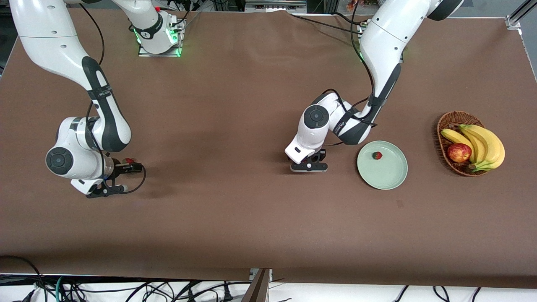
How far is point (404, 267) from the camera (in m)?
0.971
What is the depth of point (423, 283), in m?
0.953
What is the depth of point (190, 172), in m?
1.081
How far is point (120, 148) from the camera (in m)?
0.779
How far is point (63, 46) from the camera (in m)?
0.642
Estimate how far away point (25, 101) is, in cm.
118.4
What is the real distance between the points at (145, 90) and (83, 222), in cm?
57.8
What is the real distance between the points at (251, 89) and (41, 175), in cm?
90.6
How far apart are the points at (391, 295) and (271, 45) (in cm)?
111.5
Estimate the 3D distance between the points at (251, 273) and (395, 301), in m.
0.510
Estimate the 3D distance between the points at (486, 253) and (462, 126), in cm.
48.7
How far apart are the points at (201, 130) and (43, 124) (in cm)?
66.6
